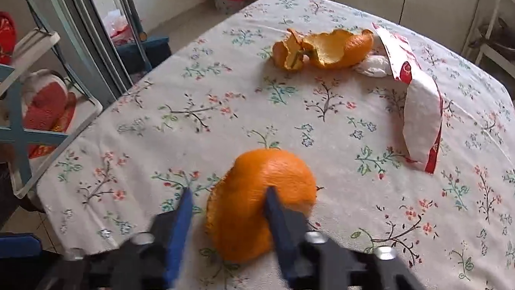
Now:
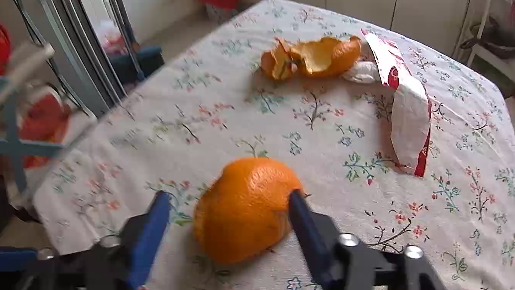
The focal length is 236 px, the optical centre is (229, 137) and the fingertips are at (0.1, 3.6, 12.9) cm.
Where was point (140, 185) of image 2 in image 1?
[148, 174]
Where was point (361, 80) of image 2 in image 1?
[373, 74]
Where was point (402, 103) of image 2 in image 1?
[415, 98]
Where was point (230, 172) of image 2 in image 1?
[244, 162]
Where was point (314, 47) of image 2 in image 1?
[326, 39]
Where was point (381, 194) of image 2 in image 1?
[392, 189]
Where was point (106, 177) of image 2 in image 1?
[113, 166]
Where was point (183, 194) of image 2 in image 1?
[193, 184]
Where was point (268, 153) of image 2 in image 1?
[279, 144]
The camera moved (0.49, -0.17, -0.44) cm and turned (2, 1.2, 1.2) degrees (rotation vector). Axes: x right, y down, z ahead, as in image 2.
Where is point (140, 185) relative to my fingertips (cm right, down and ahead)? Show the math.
Match in image 1: (148, 174)
Lens distortion: small
Corrected for the turn = (148, 174) rotated by (-2, -1.2, -1.2) degrees = (143, 185)
Shift in x = 143 - 140 = 3 px, too small to triangulate
Depth ≈ 18.1 cm
Right of the camera ≈ -7.2 cm
Down from the camera ≈ 3.9 cm
Offset = (right, down, depth) - fingertips = (-7.2, 3.9, 18.1) - (0.1, 3.6, 12.9) = (-7.3, 0.3, 5.2) cm
Would closing now pinch that exact spot? no
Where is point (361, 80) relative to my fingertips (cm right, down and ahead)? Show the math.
Match in image 1: (373, 74)
Lens distortion: too large to triangulate
Depth ≈ 21.9 cm
Right of the camera ≈ 14.2 cm
Down from the camera ≈ -6.0 cm
Offset = (right, down, depth) - fingertips = (14.2, -6.0, 21.9) - (0.1, 3.6, 12.9) = (14.1, -9.6, 9.0) cm
Would closing now pinch that exact spot? no
